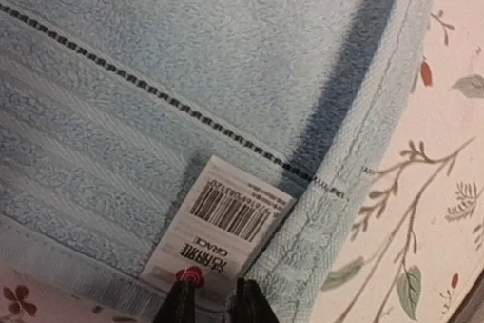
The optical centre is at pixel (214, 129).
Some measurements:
Q: In inches, what are the coordinates of the white label in a camera-aligned frame (x right, y down, z forward) whose origin is the gripper's fingertip point?
A: (0.1, -0.9, 0.3)
